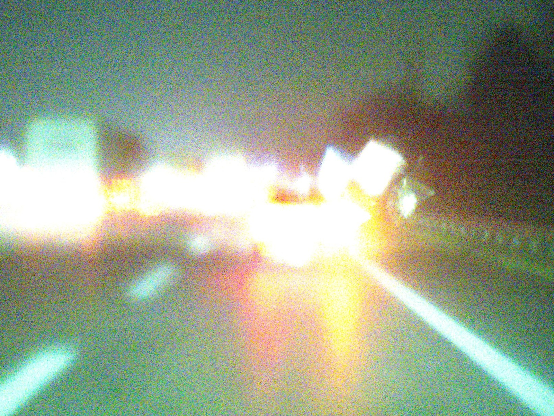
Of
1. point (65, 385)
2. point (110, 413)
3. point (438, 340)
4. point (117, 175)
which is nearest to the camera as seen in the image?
point (110, 413)

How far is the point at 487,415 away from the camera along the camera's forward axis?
806cm

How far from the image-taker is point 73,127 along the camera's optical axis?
140ft

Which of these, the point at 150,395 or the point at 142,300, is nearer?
the point at 150,395

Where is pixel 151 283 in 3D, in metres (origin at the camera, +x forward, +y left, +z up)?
(18.11, 1.91, -1.13)

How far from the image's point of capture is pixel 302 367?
10168 millimetres

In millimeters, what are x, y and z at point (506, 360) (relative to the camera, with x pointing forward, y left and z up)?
(10447, -2018, -1334)

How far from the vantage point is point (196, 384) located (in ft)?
30.2

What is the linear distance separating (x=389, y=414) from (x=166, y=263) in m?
14.5

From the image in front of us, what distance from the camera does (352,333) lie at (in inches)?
490

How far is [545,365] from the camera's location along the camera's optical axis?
10159 mm

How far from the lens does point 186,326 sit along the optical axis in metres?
13.1

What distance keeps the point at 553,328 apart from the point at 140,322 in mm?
4599

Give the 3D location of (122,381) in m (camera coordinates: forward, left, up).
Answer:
(9.36, 1.22, -1.35)

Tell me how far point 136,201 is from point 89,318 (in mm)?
38318

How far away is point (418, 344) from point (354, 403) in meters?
3.16

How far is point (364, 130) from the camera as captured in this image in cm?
6625

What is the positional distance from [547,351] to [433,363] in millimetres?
1362

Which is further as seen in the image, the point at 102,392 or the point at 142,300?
the point at 142,300

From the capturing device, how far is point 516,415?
26.2ft

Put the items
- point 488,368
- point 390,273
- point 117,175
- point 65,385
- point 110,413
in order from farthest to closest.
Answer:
point 117,175 → point 390,273 → point 488,368 → point 65,385 → point 110,413

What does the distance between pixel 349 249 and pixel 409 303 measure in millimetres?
4001

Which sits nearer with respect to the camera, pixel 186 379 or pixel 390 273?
pixel 186 379
